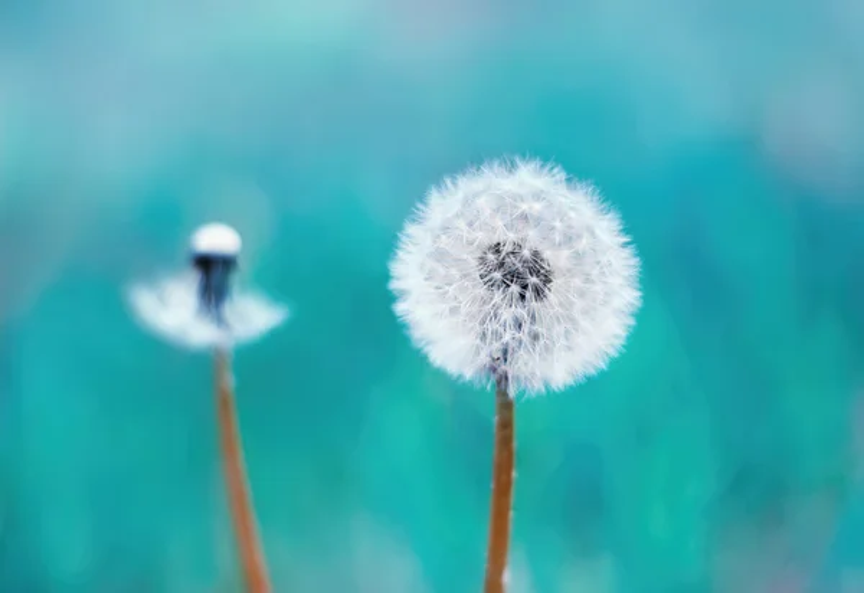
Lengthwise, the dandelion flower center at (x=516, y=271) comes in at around 1.3 centimetres.
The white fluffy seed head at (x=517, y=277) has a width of 4.2 centimetres.
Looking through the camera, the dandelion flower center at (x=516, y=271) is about 24.3 centimetres away.
